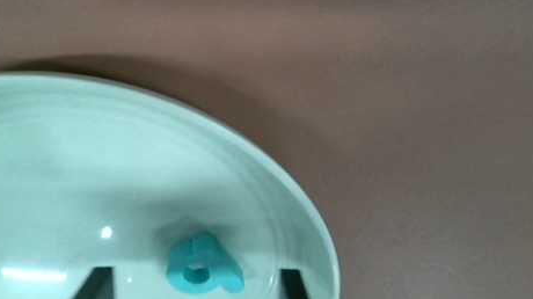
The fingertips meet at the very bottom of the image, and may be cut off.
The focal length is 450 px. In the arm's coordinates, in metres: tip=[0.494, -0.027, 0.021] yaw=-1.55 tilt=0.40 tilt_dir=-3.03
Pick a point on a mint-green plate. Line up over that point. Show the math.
Mint-green plate: at (2, 184)
Going straight down, the gripper lands at: (199, 259)
Offset right in the picture ≈ -0.070 m
Offset up in the picture ≈ 0.035 m
Picture right, in the arm's axes = (cos(yaw), sin(yaw)) = (cos(-1.55), sin(-1.55)) = (0.021, -1.000)
Picture up, in the arm's axes = (-sin(yaw), cos(yaw)) = (1.000, 0.021)
Move = offset right × picture right + offset up × picture up = -0.070 × (0.021, -1.000) + 0.035 × (1.000, 0.021) = (0.034, 0.071) m
Goal = tip + move = (0.494, -0.027) + (0.034, 0.071) = (0.528, 0.044) m
Distance to move = √(0.034² + 0.071²) = 0.079 m
Lined up before moving (within 0.02 m)? 0.079 ≥ 0.02, so no
